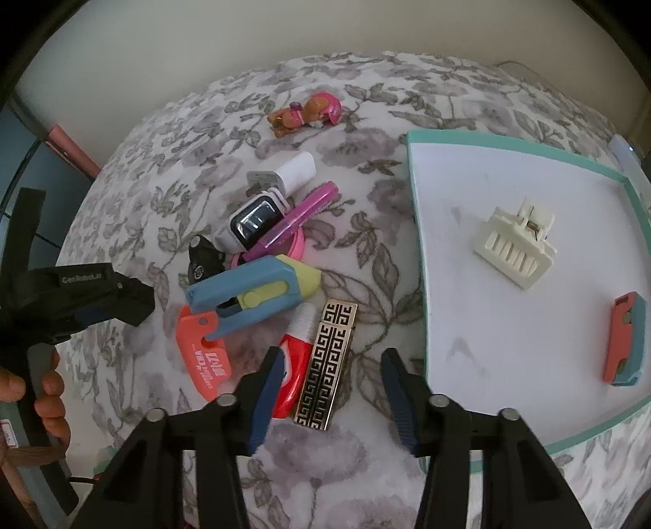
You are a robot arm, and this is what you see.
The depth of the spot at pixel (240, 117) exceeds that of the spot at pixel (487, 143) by 5.1in.
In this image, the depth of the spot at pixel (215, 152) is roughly 10.4in.
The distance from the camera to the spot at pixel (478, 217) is 6.2in.
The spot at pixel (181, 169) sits 10.8in from the camera.
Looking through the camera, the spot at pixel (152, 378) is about 7.1in away.
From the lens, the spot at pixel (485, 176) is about 6.5in away.
